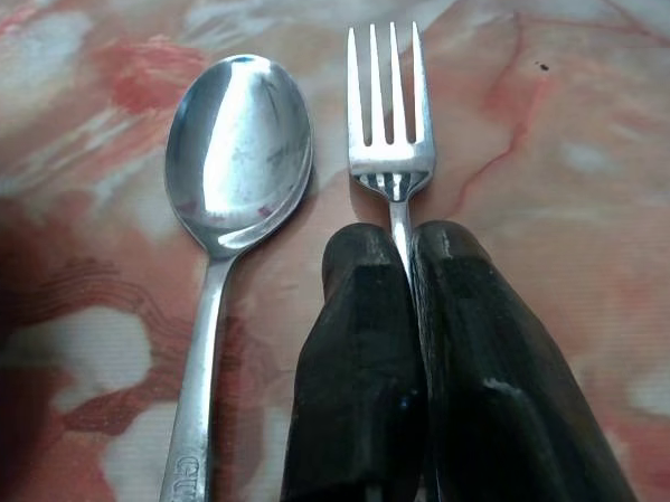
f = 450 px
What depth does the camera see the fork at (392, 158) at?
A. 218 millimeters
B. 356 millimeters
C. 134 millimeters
C. 134 millimeters
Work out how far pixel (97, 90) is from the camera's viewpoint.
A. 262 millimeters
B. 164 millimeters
B. 164 millimeters
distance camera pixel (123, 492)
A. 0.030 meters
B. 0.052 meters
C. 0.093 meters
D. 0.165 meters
C. 0.093 meters
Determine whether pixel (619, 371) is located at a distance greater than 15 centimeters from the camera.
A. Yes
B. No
B. No
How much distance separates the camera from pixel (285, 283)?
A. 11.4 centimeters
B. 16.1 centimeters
A. 11.4 centimeters
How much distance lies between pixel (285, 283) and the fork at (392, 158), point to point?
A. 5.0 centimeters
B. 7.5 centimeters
A. 5.0 centimeters
